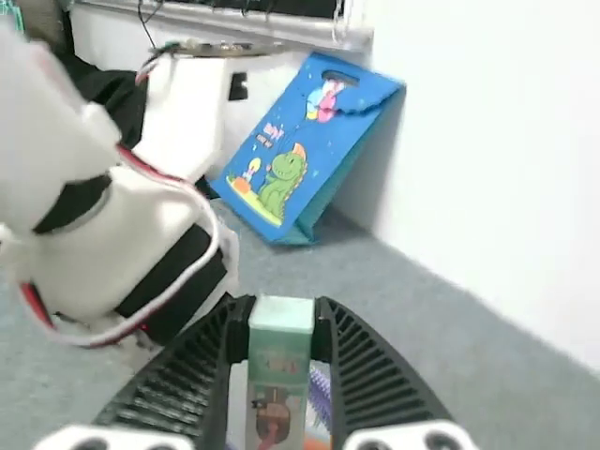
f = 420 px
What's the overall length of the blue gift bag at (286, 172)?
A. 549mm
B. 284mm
B
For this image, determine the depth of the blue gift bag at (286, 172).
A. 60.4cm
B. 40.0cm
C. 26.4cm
A
